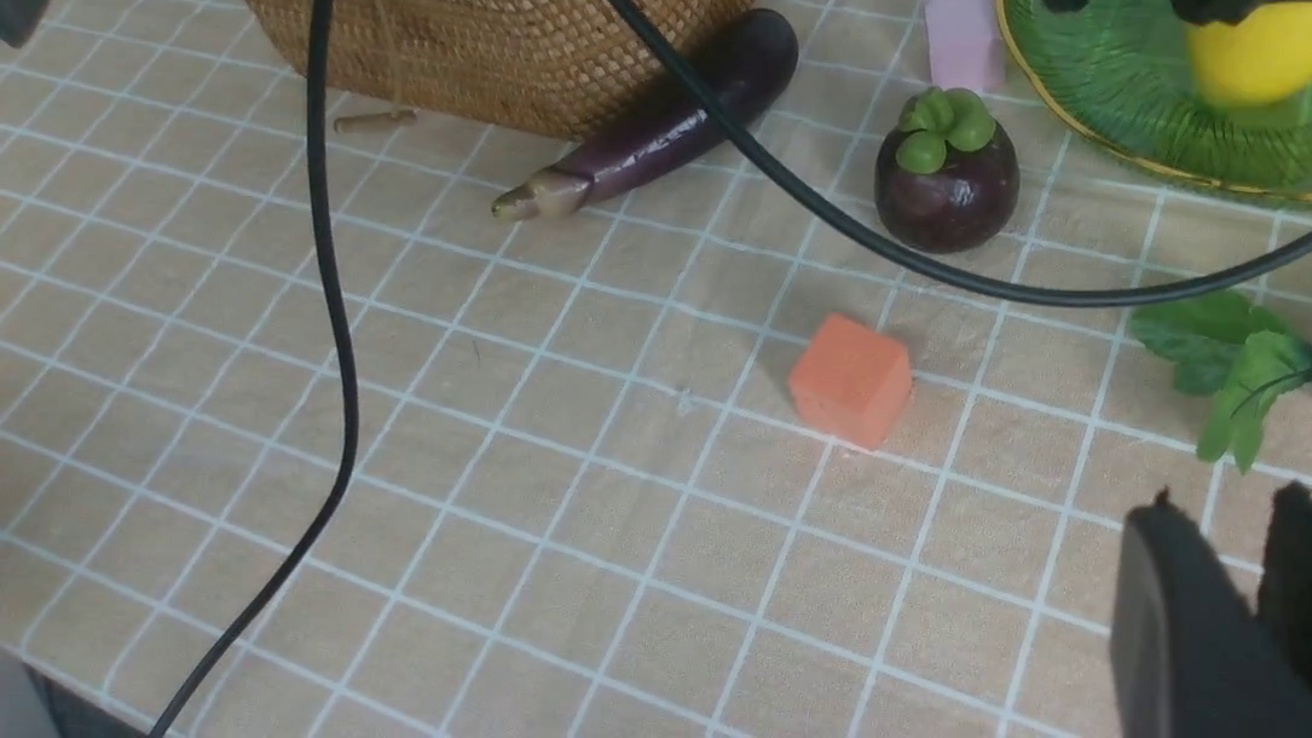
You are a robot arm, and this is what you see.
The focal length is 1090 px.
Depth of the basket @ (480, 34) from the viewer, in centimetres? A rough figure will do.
About 51 centimetres

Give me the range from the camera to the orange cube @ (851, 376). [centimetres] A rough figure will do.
About 43 centimetres

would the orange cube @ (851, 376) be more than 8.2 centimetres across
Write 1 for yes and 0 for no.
0

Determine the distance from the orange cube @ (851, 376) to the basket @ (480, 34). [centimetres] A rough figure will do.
About 24 centimetres

